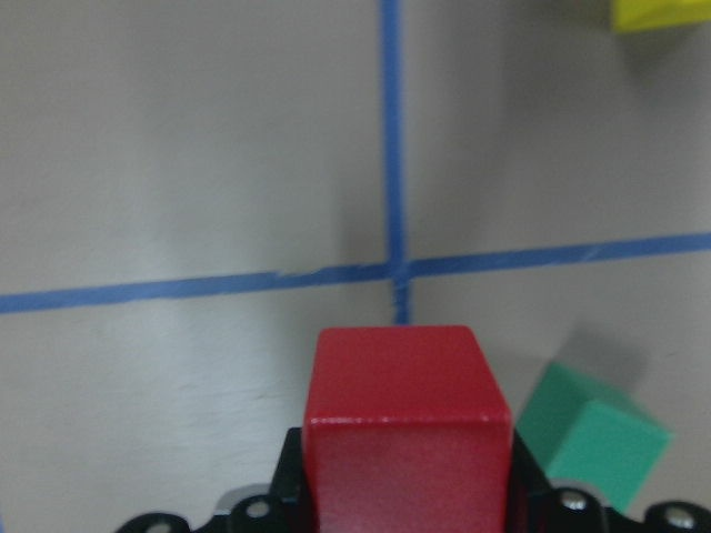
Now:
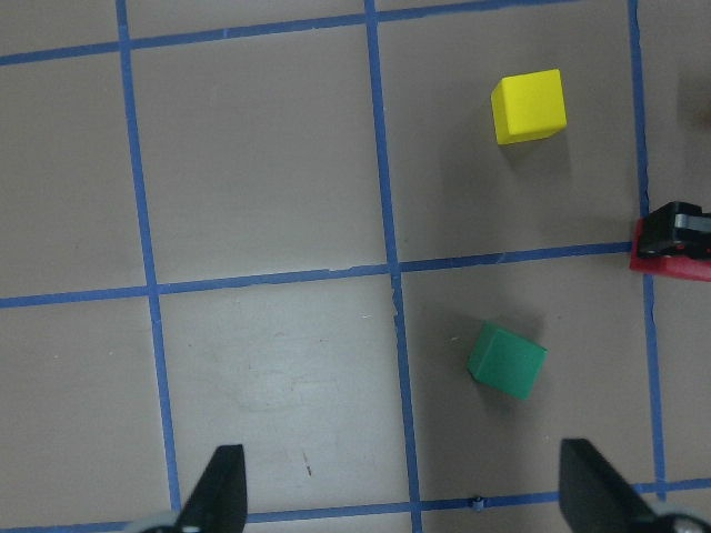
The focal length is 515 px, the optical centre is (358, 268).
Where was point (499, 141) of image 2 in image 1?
[618, 24]
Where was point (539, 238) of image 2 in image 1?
[663, 216]
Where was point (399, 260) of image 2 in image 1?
[409, 256]
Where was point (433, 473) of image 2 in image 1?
out of view
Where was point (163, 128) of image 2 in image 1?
out of view
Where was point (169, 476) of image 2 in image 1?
out of view
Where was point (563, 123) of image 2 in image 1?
out of view
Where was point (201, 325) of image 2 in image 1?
[43, 372]
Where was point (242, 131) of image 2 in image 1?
out of view
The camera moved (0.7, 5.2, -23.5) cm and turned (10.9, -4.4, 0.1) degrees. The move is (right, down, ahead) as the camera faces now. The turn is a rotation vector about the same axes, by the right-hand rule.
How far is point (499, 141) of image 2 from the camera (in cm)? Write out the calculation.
Same point in image 1: (618, 24)
Lens distortion: small
Corrected for the turn = (618, 24) rotated by (-10.9, 4.4, -0.1) degrees = (649, 128)
Disparity in x = 649 - 499 = 150 px
Pixels from centre = 649 - 358 = 291 px
Depth = (focal length · move right - pixels from centre · move ahead) / disparity = (515 · 0.7 - 291 · (-23.5)) / 150 = (360.5 - (-6838.5)) / 150 = 7199 / 150 = 48.0 cm
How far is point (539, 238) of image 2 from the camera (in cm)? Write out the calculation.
Same point in image 1: (663, 216)
Lens distortion: small
Corrected for the turn = (663, 216) rotated by (-10.9, 4.4, -0.1) degrees = (719, 314)
Disparity in x = 719 - 539 = 180 px
Pixels from centre = 719 - 358 = 361 px
Depth = (focal length · move right - pixels from centre · move ahead) / disparity = (515 · 0.7 - 361 · (-23.5)) / 180 = (360.5 - (-8483.5)) / 180 = 8844 / 180 = 49.1 cm
